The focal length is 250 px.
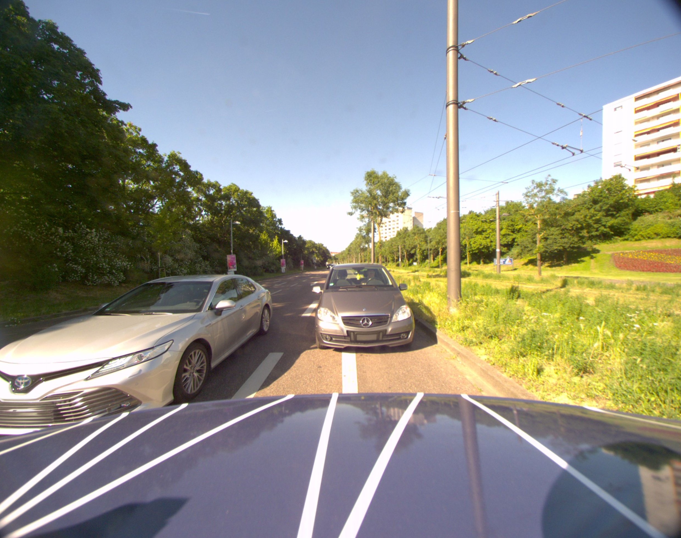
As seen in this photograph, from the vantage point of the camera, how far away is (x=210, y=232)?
90.9ft

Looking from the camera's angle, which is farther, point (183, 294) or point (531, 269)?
point (531, 269)

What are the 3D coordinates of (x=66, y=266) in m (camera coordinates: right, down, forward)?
(-14.86, -0.15, 13.26)

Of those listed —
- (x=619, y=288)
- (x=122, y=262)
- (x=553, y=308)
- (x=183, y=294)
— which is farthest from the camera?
(x=122, y=262)

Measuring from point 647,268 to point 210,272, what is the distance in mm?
46613

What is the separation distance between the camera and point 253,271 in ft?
114

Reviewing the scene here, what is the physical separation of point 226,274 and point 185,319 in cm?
2772

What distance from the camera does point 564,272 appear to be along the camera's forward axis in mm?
32786

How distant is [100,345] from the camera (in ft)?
8.81

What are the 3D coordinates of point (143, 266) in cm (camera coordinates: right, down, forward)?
(-1369, -15, 1709)

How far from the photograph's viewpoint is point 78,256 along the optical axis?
1363cm

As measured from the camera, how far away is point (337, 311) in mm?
4475

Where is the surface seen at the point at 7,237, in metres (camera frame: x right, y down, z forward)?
(-15.60, -1.47, 11.41)

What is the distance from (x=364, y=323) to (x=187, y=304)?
3.33 m

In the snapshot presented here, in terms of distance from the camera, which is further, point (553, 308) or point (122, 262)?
point (122, 262)

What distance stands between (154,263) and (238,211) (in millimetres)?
12371

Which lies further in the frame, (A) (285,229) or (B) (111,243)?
(A) (285,229)

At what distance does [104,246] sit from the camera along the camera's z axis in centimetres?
1536

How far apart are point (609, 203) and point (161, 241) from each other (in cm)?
5330

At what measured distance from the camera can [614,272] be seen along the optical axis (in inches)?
1133

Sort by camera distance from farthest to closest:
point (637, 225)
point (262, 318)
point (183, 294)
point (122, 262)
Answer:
point (637, 225) > point (122, 262) > point (262, 318) > point (183, 294)

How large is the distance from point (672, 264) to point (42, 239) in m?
53.7

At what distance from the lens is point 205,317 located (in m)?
3.65
